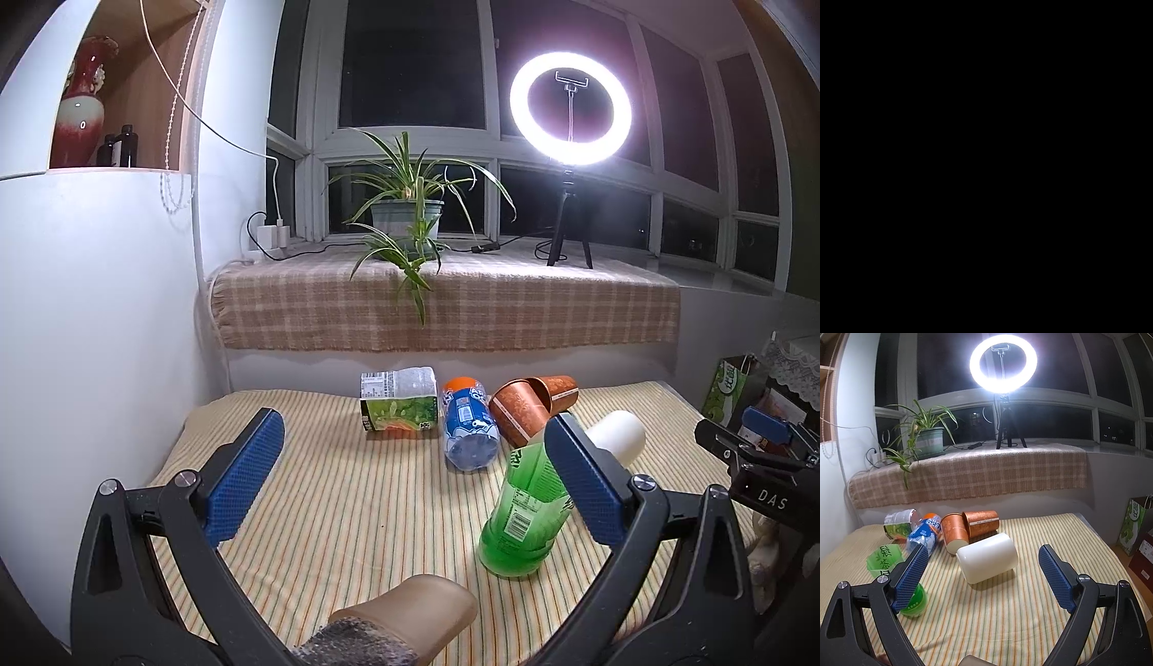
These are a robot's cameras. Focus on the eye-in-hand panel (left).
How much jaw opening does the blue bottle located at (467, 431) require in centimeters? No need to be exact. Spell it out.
Six centimetres.
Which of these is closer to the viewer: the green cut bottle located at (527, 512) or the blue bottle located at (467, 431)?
The green cut bottle.
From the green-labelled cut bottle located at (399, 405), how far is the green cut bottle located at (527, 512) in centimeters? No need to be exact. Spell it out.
Twenty-two centimetres.
